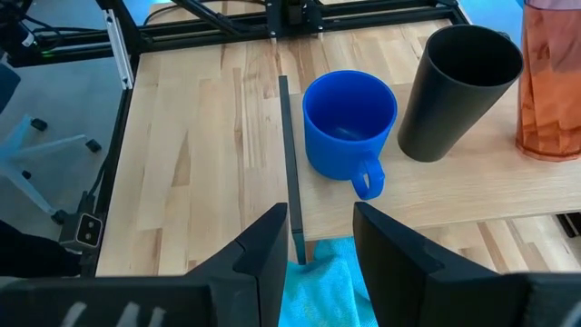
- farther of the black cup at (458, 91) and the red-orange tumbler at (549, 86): The red-orange tumbler.
